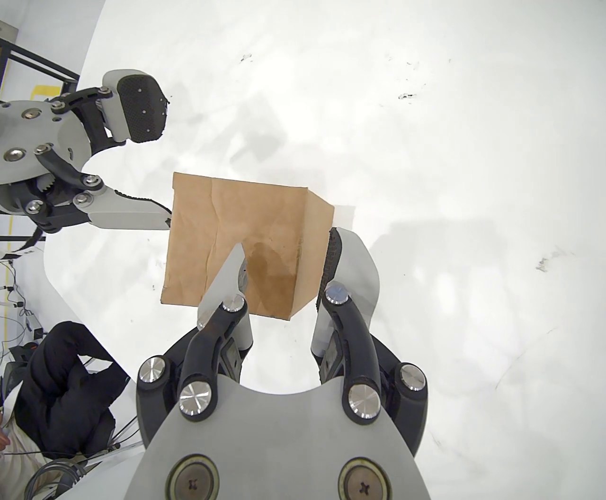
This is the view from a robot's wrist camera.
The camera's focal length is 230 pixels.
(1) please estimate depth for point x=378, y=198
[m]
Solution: 0.186 meters
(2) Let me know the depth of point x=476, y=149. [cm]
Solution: 15.5 centimeters
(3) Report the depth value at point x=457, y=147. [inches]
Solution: 6.3 inches
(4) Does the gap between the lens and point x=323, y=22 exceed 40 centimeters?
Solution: no
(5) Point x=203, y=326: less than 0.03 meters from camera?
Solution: no
